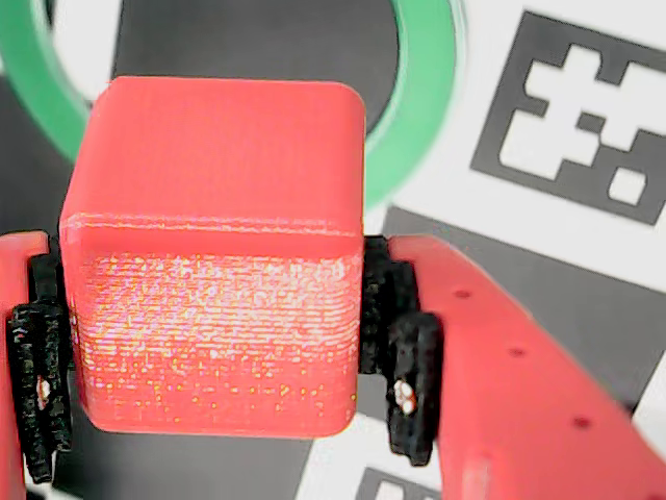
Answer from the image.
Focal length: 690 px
For the log: distance between the surface at column 585, row 91 and the surface at column 588, row 84?
Approx. 1 mm

From where this photo was taken, how far away is the surface at column 588, row 84?
Approx. 95 mm

Give me the depth of the surface at column 585, row 91.
Approx. 96 mm

